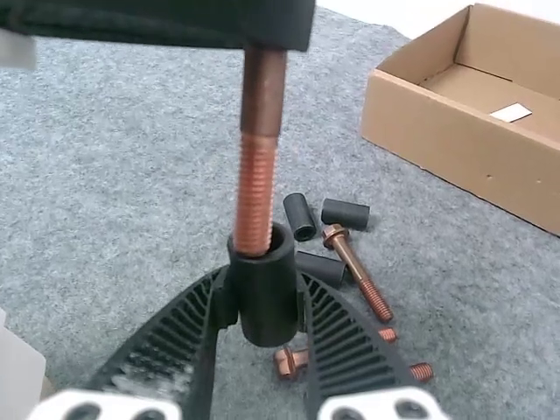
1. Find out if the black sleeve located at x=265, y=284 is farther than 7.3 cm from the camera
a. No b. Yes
b
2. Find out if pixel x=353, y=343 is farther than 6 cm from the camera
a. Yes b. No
a
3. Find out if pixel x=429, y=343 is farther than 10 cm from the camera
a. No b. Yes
b
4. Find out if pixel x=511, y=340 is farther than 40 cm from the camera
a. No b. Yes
a
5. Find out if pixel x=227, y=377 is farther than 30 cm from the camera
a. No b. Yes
a
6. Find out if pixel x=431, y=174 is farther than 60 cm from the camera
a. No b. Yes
a
